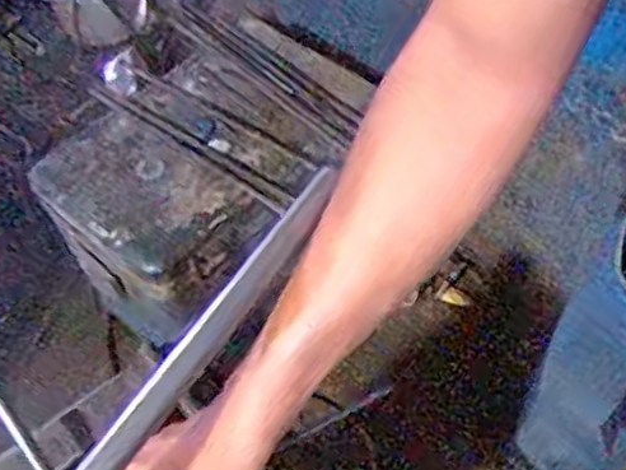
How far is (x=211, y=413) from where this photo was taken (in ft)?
1.48

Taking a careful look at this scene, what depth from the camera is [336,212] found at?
43.6 centimetres

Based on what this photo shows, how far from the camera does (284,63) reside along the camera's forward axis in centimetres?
133.6

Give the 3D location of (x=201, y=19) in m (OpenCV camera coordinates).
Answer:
(-0.201, -0.388, 1.470)

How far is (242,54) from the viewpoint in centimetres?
136.6

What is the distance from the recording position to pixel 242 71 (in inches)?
52.43

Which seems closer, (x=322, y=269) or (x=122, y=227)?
(x=322, y=269)

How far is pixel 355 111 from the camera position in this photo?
4.396 feet

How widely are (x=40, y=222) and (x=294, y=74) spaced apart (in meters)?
0.47

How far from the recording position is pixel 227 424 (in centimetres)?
42.5

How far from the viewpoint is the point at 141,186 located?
1.22 m

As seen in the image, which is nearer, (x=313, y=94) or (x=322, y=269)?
(x=322, y=269)

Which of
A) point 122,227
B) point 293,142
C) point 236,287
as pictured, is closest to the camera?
point 236,287

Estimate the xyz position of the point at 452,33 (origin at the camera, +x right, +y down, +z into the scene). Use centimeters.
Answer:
(6.8, -9.8, 38.9)

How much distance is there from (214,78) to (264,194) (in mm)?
222

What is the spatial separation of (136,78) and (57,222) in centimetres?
43.2

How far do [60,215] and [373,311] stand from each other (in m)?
0.84

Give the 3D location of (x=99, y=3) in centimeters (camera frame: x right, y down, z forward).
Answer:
(-48.8, -52.9, 187.4)

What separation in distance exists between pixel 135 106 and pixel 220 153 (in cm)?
16.8

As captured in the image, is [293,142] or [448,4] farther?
[293,142]

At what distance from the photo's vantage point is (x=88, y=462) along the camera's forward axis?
0.38 metres

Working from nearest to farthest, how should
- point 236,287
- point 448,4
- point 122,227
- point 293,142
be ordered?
point 448,4, point 236,287, point 122,227, point 293,142

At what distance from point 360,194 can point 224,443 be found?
153 mm
